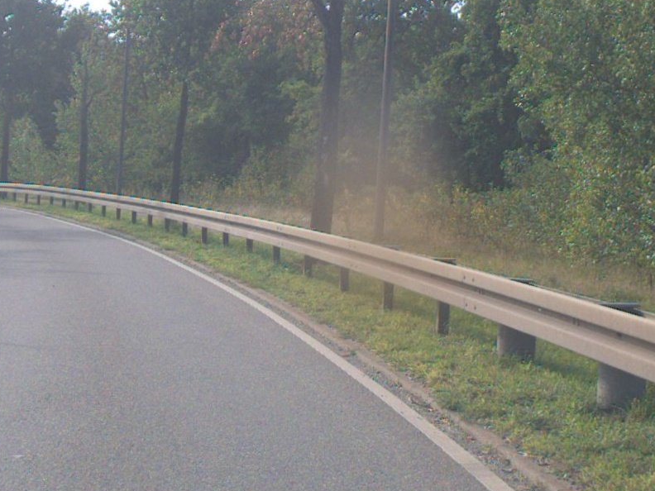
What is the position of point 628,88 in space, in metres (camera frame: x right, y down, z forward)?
(4.58, -2.29, 20.67)

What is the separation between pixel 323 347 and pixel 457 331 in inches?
54.2

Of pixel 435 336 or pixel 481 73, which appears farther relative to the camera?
pixel 481 73

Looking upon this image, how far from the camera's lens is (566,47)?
817 inches

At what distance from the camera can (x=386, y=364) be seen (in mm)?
10534

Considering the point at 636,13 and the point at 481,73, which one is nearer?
the point at 636,13

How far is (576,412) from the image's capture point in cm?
794

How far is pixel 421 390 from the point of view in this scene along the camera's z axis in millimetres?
9331

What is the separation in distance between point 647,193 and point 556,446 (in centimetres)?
1314

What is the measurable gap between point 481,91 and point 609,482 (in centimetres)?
3972

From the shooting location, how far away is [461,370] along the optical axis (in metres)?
9.81

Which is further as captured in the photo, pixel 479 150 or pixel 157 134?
pixel 157 134

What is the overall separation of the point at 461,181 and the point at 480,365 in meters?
35.2

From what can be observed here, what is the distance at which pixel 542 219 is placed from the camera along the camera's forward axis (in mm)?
27163

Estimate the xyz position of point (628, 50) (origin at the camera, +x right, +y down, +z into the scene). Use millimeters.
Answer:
(4765, -2954, 21514)

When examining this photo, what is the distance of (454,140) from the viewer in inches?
1802

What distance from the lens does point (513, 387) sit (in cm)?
880

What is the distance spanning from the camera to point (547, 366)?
32.7ft

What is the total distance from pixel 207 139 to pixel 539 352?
51.6 metres

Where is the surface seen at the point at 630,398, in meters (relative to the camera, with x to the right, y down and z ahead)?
(1.75, 0.84, 7.99)

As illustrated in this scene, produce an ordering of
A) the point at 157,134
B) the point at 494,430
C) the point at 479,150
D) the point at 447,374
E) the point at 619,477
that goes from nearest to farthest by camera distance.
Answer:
the point at 619,477 → the point at 494,430 → the point at 447,374 → the point at 479,150 → the point at 157,134

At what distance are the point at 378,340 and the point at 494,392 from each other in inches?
117

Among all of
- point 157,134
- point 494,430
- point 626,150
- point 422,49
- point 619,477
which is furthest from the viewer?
point 157,134
